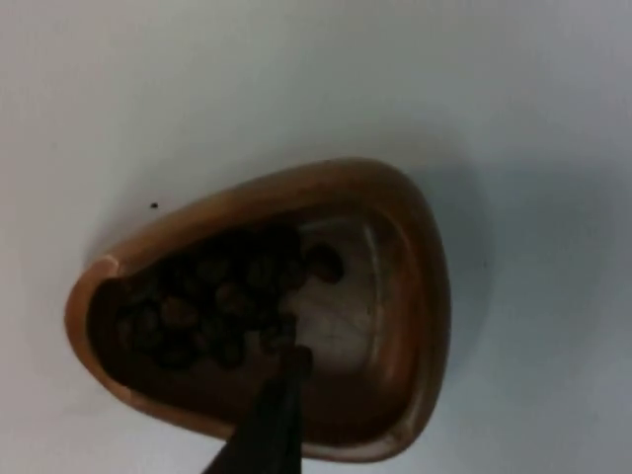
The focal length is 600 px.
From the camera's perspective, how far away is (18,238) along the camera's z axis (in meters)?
0.16

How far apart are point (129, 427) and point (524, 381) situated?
0.11 meters

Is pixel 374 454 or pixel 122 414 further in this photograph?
pixel 122 414

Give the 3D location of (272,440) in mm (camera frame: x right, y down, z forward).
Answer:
(-6, 28, 91)

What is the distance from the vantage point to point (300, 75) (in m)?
0.15

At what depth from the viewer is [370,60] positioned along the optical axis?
0.15m

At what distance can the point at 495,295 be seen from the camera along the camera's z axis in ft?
0.53

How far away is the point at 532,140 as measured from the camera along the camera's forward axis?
0.512 feet

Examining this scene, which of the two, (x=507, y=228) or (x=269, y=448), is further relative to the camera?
(x=507, y=228)

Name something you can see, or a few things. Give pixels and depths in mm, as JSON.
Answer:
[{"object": "coffee beans", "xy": [212, 297], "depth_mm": 153}]

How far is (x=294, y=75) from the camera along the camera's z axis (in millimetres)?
155

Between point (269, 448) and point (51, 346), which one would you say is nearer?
point (269, 448)

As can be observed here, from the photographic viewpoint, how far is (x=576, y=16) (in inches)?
5.95

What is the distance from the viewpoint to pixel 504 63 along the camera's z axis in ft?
0.50

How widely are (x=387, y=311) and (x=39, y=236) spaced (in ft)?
0.31

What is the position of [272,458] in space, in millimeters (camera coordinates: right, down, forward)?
(-6, 29, 86)

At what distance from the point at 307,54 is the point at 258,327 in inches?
2.80

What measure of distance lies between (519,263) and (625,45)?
0.197 feet
